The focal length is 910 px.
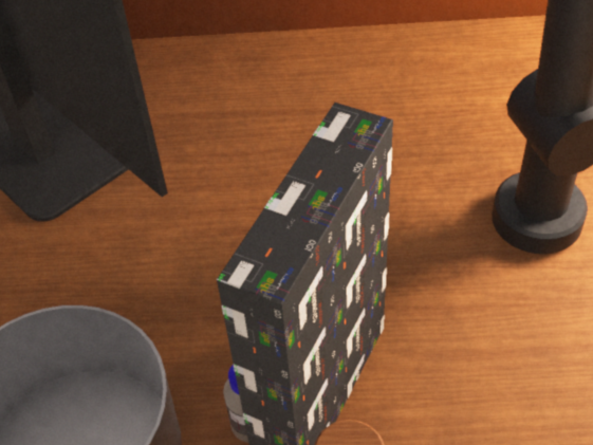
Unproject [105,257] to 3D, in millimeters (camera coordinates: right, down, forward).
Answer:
(-218, 40, 1042)

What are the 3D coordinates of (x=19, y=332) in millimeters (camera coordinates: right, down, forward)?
(-263, 104, 865)

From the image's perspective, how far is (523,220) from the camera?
1.002m

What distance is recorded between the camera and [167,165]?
1.130 metres

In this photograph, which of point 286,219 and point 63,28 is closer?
point 286,219

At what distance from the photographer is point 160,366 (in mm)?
814

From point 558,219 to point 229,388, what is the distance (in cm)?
41.4

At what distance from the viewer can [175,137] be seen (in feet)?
3.805

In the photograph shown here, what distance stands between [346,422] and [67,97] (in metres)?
0.479

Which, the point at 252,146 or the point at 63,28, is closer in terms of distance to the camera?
the point at 63,28

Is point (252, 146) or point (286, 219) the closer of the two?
point (286, 219)

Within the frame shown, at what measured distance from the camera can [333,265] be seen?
2.318ft

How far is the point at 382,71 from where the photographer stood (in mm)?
1221

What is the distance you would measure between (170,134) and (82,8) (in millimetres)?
363

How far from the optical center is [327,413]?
2.790ft

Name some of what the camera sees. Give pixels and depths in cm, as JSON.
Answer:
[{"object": "box", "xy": [311, 290], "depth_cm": 67.3}, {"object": "monitor", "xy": [69, 69], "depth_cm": 92.8}]

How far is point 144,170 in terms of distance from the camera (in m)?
0.936

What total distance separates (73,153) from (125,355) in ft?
1.101
